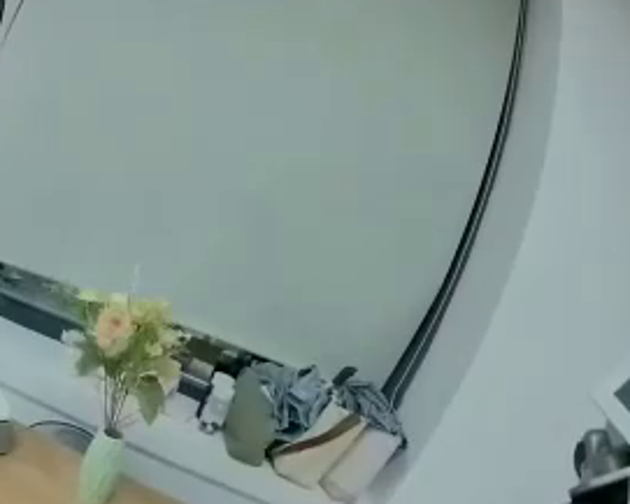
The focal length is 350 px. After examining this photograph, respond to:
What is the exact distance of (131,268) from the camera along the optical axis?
101.0cm

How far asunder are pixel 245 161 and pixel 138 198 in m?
0.343

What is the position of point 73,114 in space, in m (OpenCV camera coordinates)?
(-0.722, -0.512, 1.008)

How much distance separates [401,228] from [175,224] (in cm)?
68.9

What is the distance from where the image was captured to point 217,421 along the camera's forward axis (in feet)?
2.904

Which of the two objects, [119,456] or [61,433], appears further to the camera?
[61,433]

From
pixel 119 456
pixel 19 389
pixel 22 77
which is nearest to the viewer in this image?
pixel 119 456

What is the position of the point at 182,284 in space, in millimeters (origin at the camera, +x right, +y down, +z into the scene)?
(-397, 86, 1041)

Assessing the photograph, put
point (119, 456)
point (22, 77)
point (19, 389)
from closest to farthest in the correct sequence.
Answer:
point (119, 456)
point (19, 389)
point (22, 77)

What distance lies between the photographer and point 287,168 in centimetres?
113.0

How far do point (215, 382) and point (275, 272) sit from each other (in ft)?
1.250

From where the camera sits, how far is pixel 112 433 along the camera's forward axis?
1.147 ft

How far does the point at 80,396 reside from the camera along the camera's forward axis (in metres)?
0.745

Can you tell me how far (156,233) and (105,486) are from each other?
2.717 feet

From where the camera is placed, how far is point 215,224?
42.22 inches

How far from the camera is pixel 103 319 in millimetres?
321

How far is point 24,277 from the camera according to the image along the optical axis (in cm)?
107.1

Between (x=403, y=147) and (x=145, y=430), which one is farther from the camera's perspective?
(x=403, y=147)

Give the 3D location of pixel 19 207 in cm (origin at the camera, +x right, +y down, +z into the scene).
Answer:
(-93.9, -23.0, 94.3)

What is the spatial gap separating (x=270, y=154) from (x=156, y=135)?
34.9 centimetres

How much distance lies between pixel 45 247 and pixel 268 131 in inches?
31.56

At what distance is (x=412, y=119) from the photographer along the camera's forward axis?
1.225 metres

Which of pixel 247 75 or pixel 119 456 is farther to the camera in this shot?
pixel 247 75
